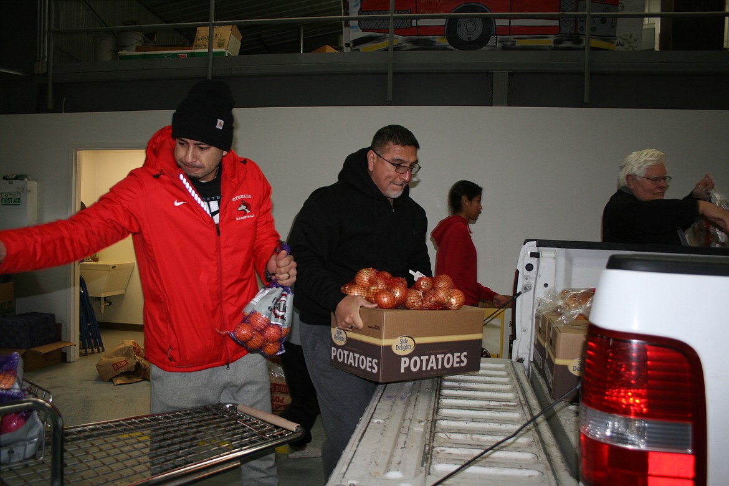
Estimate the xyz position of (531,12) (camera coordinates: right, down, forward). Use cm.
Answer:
(170, -236, 514)

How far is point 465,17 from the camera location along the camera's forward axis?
15.9 feet

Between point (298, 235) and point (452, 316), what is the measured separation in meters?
0.72

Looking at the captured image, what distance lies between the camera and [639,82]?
16.4 ft

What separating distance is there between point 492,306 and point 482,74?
239 cm

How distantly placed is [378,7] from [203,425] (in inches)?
195

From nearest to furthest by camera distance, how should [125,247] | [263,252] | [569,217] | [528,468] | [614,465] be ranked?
[614,465] < [528,468] < [263,252] < [569,217] < [125,247]

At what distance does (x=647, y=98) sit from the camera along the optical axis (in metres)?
5.01

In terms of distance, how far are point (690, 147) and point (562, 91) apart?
51.5 inches

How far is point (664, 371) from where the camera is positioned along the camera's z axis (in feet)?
2.54

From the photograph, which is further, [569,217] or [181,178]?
[569,217]

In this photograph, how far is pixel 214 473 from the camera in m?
1.14

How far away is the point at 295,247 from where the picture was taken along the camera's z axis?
2.13m

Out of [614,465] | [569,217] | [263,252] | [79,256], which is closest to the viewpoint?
[614,465]

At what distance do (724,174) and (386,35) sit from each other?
357 centimetres

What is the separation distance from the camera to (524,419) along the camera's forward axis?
5.06ft

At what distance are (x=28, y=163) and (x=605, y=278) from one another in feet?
21.9

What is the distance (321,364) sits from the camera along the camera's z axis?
7.11ft

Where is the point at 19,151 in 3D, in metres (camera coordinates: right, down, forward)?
(-4.03, -1.07, 5.88)

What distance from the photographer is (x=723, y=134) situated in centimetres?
480

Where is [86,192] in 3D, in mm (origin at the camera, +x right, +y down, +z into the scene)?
(-4308, -778, 7816)

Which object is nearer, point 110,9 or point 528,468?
point 528,468

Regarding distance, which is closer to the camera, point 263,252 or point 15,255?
point 15,255
